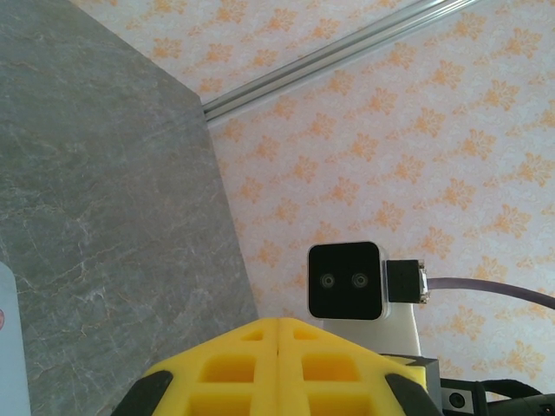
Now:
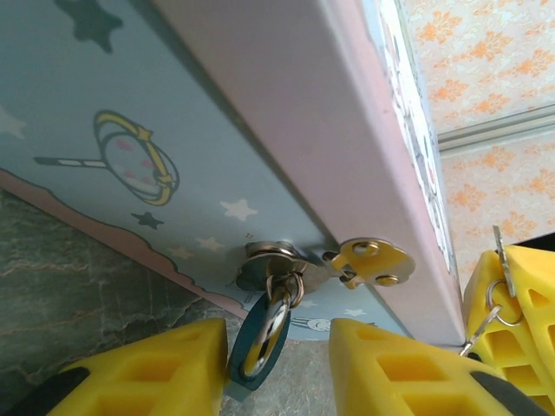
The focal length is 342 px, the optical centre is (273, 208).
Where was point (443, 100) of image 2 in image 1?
[217, 62]
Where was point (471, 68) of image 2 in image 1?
[226, 32]
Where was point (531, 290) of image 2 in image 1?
out of view
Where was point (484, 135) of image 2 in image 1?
[269, 87]
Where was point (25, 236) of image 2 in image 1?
out of view
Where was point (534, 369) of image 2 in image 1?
out of view
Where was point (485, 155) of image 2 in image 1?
[274, 105]
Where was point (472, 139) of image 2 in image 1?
[260, 92]
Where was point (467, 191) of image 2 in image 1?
[265, 142]
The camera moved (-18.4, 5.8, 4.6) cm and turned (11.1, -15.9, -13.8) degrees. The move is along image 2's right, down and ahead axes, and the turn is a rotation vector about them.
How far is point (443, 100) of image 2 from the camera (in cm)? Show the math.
Match in image 1: (217, 62)
Lens distortion: small
Without the rotation = (217, 62) rotated by (-11.1, 15.9, 13.8) degrees = (339, 137)
Shift in x = 339 - 443 = -104 px
Pixels from centre = 339 - 273 = 66 px
Depth = (focal length * move right - pixels from centre * move ahead) / shift = (342 * (-18.4) - 66 * 4.6) / (-104) = (-6292.8 - 303.6) / (-104) = -6596.4 / (-104) = 63.4 cm
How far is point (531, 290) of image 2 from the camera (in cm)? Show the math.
Match in image 1: out of view, so can't triangulate
Estimated depth ~ 11.2 cm
